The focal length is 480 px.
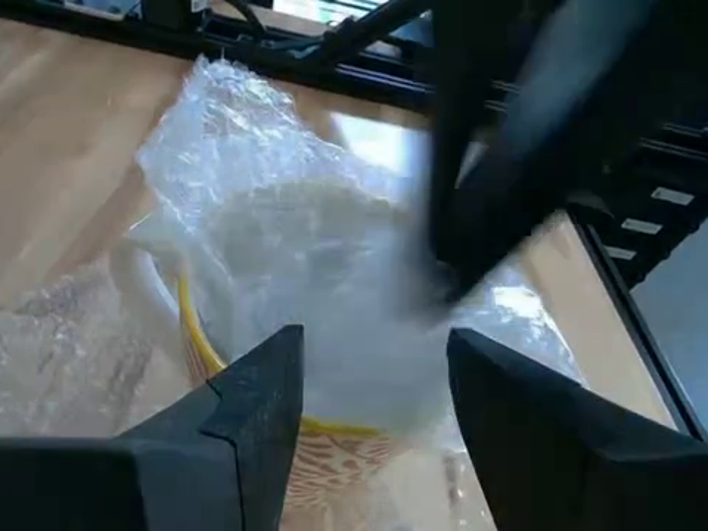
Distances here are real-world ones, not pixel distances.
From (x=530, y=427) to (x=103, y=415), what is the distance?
18.8 centimetres

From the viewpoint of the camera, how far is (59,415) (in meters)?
0.190

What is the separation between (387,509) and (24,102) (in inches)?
13.86

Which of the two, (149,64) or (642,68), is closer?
(642,68)

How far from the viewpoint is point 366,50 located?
1.474ft

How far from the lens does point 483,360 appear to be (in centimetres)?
8.9

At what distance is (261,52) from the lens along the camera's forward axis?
1.418 ft

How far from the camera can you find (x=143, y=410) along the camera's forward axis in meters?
0.201

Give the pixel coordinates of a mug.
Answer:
[288, 319]

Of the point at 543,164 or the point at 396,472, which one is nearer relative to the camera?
the point at 543,164

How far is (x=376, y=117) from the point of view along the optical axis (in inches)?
16.84

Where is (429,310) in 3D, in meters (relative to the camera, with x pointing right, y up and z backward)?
(0.020, -0.012, -0.128)

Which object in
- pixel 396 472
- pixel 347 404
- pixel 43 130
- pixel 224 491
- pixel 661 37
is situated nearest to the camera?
pixel 224 491

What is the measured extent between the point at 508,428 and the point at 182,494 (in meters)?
0.049

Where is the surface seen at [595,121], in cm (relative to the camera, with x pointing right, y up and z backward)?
(4.2, 2.5, -8.7)

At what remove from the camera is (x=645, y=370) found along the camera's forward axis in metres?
0.288

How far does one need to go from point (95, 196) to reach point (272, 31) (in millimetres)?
275

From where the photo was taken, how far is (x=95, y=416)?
0.194m
